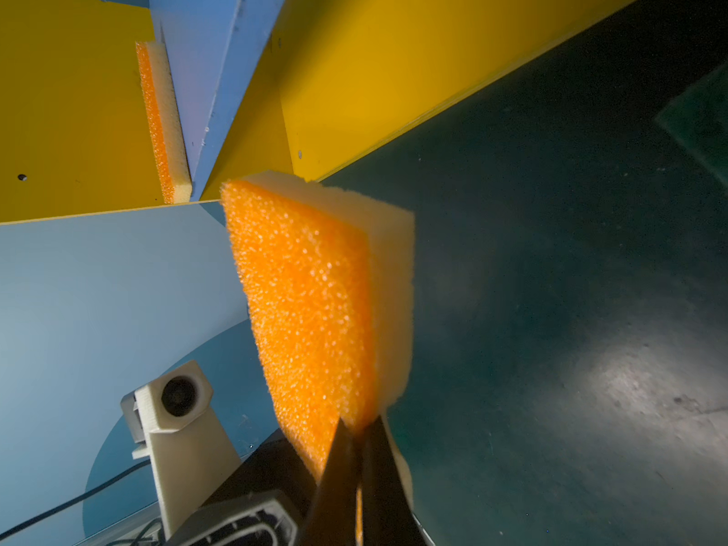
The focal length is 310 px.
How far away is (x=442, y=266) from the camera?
233 millimetres

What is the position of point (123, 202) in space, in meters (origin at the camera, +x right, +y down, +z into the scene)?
(-0.243, -0.067, 0.297)

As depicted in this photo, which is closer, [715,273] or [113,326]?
[715,273]

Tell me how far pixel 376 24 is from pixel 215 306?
0.519 metres

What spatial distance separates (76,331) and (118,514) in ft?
1.247

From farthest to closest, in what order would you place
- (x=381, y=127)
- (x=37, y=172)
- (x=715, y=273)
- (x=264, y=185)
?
1. (x=37, y=172)
2. (x=381, y=127)
3. (x=715, y=273)
4. (x=264, y=185)

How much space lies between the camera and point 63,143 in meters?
0.271

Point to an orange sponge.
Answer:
[315,303]

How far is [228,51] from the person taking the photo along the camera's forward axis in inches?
3.88

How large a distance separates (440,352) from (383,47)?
0.738ft

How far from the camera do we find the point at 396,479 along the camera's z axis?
0.070m

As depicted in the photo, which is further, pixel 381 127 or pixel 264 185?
pixel 381 127

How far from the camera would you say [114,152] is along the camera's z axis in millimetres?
291

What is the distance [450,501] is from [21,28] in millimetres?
559

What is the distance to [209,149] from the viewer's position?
7.23 inches

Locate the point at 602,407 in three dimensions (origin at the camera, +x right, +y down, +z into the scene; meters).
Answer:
(0.121, 0.063, 0.165)

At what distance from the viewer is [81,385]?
49.6 cm

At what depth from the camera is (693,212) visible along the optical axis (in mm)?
121
